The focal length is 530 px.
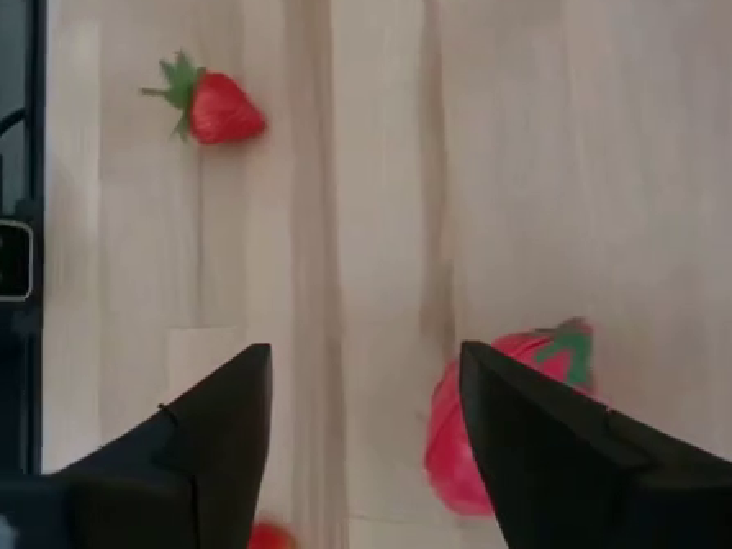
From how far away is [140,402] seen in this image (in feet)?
0.85

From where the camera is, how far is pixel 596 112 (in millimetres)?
200

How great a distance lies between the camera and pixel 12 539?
3.3cm

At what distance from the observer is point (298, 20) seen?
242mm

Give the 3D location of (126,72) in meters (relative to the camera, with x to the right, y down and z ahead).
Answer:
(-0.130, -0.109, 0.276)

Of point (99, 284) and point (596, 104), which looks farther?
point (99, 284)

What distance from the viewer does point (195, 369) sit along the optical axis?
249 mm

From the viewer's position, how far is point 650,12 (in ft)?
0.65

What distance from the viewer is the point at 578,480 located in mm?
68

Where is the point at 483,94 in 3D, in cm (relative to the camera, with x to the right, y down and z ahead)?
(4.6, -7.1, 21.3)

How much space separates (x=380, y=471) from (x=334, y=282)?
8.0cm

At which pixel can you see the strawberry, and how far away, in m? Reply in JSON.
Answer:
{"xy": [451, 454], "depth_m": 0.169}

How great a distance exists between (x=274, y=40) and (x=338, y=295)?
12.4cm

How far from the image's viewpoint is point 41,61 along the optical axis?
0.981 feet

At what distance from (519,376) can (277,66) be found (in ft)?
0.67

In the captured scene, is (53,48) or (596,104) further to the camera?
(53,48)

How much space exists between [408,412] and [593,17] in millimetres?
164

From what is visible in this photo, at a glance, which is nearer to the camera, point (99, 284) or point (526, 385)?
point (526, 385)
